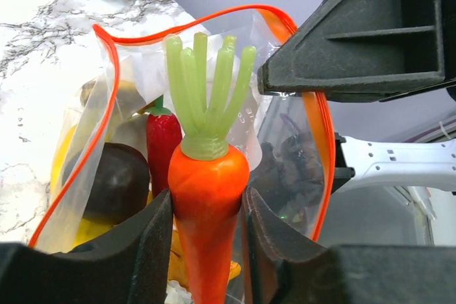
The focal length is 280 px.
Q: How far is the carrot at (207, 185) from the end effector fingertips?
(A) 0.095 metres
(B) 0.064 metres
(C) 0.043 metres
(D) 0.028 metres
A: (D)
